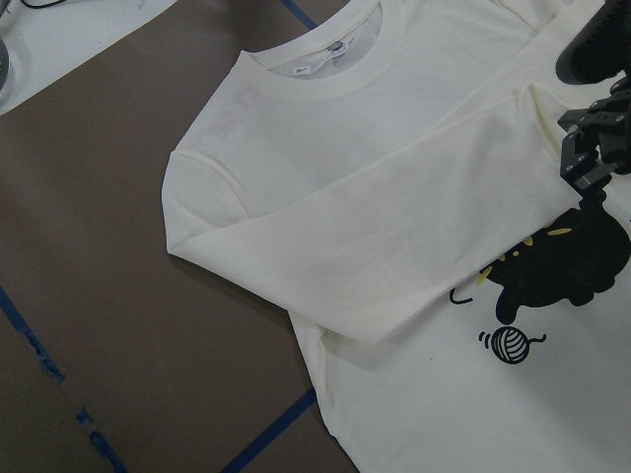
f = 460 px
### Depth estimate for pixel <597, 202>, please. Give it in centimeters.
43.0

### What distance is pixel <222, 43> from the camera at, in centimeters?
48.5

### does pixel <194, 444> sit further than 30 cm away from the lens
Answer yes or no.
yes

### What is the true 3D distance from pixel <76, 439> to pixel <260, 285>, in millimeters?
188

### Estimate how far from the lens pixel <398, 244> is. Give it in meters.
0.413

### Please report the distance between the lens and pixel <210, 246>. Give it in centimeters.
41.3

